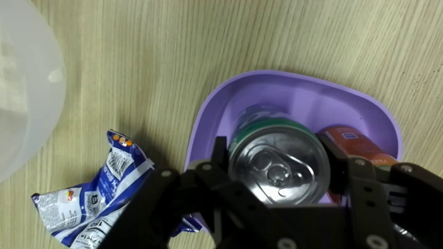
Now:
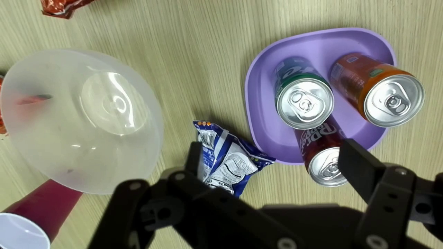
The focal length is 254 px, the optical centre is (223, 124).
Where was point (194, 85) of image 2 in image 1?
[133, 84]
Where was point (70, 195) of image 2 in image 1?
out of view
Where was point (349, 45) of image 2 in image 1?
[348, 116]
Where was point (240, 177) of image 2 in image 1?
hidden
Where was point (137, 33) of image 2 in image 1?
out of view
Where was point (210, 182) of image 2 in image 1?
[95, 228]
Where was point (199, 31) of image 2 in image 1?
[167, 14]
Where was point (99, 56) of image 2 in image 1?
out of view
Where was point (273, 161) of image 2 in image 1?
[197, 229]
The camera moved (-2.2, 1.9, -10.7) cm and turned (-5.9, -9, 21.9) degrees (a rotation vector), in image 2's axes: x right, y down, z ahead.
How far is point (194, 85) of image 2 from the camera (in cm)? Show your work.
Same point in image 1: (133, 84)
Lens distortion: small
Without the rotation = (133, 84) rotated by (5.9, 9, -21.9) degrees = (161, 88)
Shift in x = 161 − 194 = -33 px
Pixels from centre = 161 − 223 = -62 px
Depth = (focal length × move right − pixels from centre × move ahead) ÷ shift = (254 × (-2.2) − (-62) × (-10.7)) ÷ (-33) = (-558.8 − 663.4) ÷ (-33) = -1222.2 ÷ (-33) = 37.0 cm
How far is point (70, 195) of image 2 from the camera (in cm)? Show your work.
Same point in image 1: out of view, so can't triangulate
Depth by eye ≈ 43.4 cm
